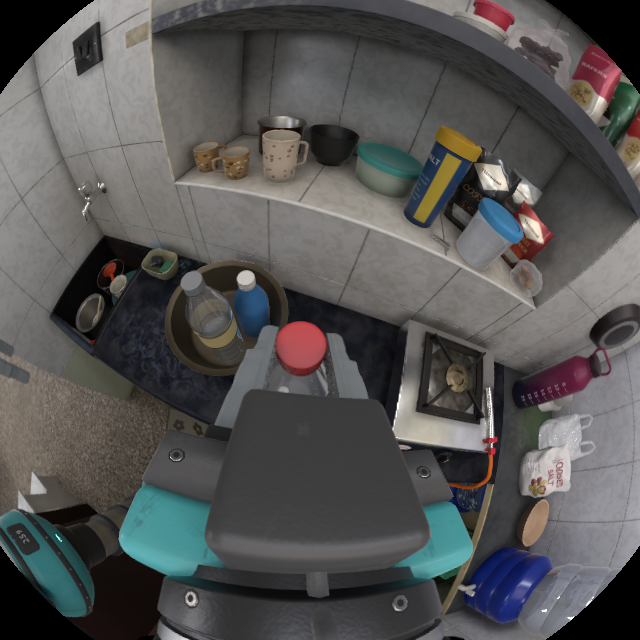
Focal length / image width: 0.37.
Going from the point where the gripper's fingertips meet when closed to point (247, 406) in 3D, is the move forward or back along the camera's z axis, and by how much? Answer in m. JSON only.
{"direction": "back", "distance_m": 0.125}

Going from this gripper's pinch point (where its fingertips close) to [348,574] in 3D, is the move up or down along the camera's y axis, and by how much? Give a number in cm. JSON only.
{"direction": "down", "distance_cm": 2.6}

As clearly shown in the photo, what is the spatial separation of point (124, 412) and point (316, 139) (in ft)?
5.517

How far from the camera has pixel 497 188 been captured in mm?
331

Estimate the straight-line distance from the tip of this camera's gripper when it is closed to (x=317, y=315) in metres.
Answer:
0.464

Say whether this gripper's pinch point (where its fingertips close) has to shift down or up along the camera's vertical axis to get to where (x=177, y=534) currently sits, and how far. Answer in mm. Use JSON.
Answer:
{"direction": "down", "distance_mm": 28}

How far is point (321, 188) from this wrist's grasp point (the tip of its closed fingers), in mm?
390

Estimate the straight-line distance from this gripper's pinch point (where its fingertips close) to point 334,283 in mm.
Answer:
425

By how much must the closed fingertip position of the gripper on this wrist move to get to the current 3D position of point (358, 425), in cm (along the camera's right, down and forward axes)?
(2.1, 0.6, -12.6)

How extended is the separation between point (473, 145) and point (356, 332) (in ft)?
1.683

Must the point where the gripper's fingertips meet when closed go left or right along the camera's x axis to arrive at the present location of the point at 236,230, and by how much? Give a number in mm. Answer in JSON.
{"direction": "left", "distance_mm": 182}

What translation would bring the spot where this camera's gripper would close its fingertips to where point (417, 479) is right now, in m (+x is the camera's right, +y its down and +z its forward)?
(0.040, 0.029, -0.117)

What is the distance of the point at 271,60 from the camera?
0.322 meters

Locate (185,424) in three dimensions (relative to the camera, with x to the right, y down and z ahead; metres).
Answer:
(-0.767, 0.596, 1.103)

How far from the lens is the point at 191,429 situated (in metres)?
1.099

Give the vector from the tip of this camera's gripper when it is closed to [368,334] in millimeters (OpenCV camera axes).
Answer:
(144, 25, 461)

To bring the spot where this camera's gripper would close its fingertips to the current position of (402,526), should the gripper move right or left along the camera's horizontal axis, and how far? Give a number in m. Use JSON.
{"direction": "right", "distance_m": 0.025}

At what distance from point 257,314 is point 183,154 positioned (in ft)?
1.353

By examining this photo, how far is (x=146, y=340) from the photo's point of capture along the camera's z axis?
1.701ft

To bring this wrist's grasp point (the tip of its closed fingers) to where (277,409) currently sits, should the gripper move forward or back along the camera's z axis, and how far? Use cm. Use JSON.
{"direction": "back", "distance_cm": 12.5}
